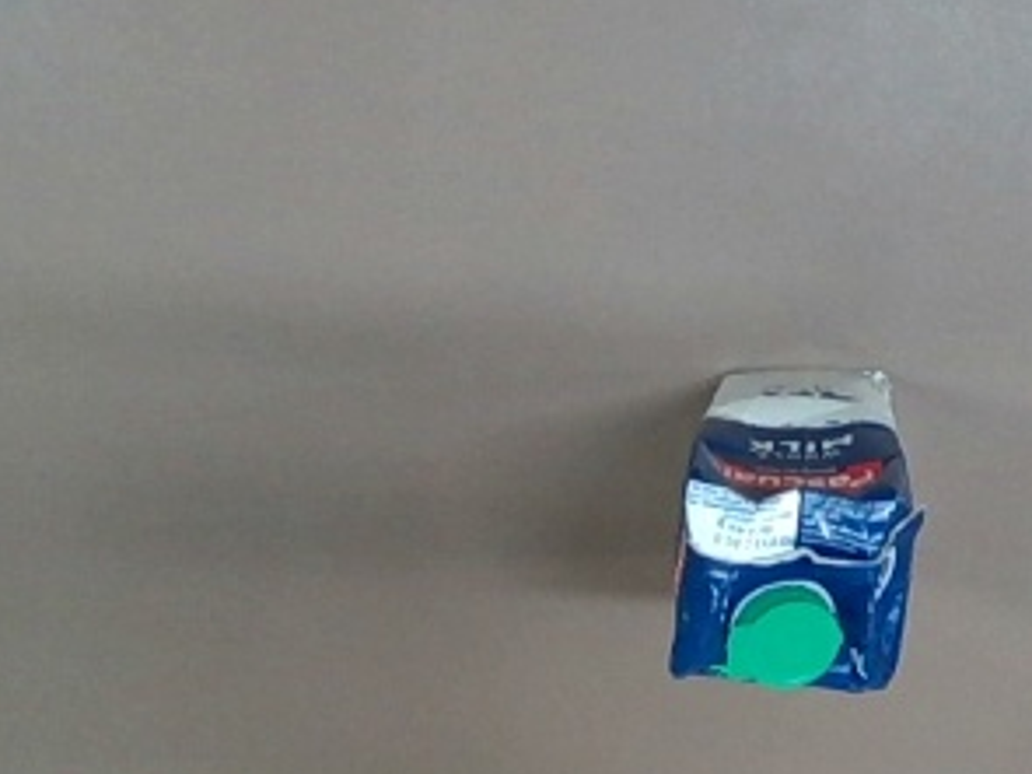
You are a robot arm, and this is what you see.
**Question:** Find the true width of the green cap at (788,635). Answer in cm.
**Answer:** It's about 3.3 cm across.

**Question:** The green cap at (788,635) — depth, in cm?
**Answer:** The depth is 40.2 cm.

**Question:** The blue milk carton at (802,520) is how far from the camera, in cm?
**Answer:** I'd say 40.0 cm.

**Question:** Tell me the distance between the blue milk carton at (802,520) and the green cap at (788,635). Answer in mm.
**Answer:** They're about 35 mm apart.

